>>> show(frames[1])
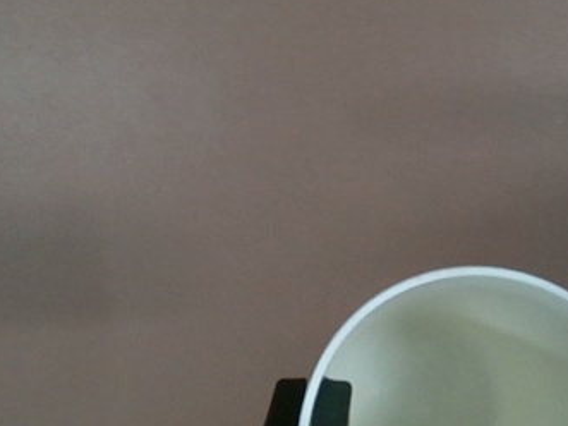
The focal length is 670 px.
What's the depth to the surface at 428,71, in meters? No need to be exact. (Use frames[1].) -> From where the picture was taken, the surface at 428,71 is about 0.44 m away.
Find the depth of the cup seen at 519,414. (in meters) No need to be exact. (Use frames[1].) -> The cup seen at 519,414 appears at a camera distance of 0.19 m.
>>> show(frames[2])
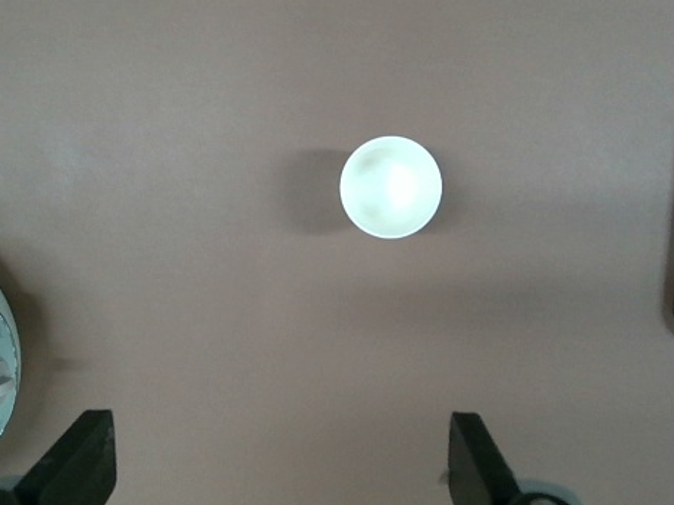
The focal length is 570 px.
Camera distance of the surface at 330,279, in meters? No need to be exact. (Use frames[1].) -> The camera is separated from the surface at 330,279 by 0.46 m.
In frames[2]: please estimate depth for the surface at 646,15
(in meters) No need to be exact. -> The depth of the surface at 646,15 is 0.51 m.
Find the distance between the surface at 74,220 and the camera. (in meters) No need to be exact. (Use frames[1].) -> The image puts the surface at 74,220 at a depth of 0.46 m.
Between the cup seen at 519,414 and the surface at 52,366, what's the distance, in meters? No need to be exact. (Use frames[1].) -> A straight line from the cup seen at 519,414 to the surface at 52,366 would be 0.37 m long.
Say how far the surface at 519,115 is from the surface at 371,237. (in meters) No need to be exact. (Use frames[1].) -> From the surface at 519,115 to the surface at 371,237 it is 0.13 m.
